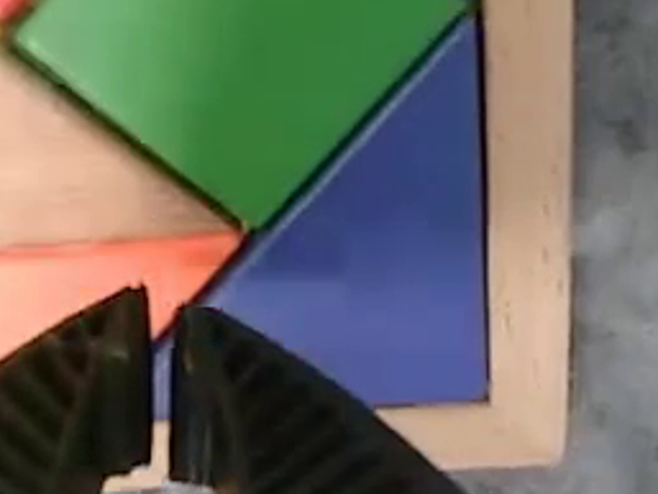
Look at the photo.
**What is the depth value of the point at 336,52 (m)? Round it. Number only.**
0.14

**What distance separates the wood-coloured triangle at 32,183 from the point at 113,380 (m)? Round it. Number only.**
0.04

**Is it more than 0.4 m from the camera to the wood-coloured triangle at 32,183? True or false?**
false

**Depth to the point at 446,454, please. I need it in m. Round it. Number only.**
0.16

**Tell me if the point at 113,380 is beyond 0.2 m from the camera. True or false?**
false

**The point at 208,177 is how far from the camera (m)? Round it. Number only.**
0.14

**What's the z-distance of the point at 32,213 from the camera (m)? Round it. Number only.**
0.14

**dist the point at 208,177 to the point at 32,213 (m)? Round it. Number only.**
0.02

